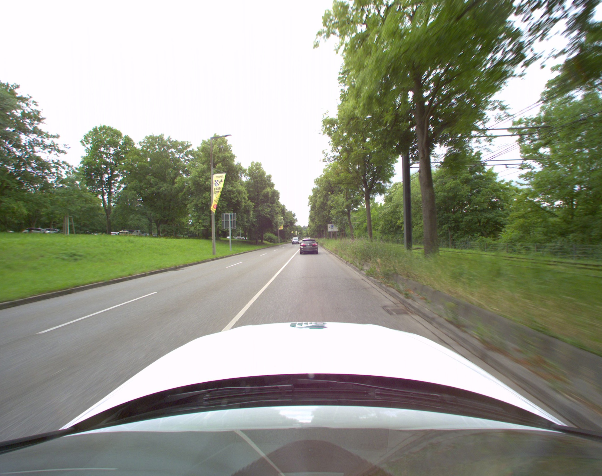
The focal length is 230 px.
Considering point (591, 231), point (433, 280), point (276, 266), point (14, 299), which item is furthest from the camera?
point (591, 231)

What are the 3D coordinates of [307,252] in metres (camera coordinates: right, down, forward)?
(0.25, 1.62, 22.58)

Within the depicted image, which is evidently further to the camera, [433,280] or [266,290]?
[266,290]

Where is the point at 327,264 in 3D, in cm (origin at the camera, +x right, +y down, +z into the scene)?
(126, 153, 1264)

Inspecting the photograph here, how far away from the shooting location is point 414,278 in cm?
581

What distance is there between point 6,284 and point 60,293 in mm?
1778

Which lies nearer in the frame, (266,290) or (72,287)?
(266,290)

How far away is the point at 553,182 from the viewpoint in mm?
16749

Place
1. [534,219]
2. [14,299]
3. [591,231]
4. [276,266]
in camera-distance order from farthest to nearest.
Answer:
1. [534,219]
2. [591,231]
3. [276,266]
4. [14,299]

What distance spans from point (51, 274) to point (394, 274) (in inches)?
513

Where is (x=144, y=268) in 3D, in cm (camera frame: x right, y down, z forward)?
(-820, 159, 1149)

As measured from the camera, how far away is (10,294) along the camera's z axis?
6246mm

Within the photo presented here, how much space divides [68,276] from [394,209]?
49.2 m

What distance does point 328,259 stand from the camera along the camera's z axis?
15.4m

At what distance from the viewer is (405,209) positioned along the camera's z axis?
13.3m

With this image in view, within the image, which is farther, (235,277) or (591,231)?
(591,231)

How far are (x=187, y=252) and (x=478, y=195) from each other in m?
34.1

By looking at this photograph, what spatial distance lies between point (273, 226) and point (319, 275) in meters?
38.8

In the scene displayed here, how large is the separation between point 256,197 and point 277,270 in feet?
119

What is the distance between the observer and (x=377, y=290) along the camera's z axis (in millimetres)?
6419

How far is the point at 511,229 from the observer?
821 inches

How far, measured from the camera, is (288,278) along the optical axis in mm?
8570

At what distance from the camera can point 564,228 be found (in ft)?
60.5
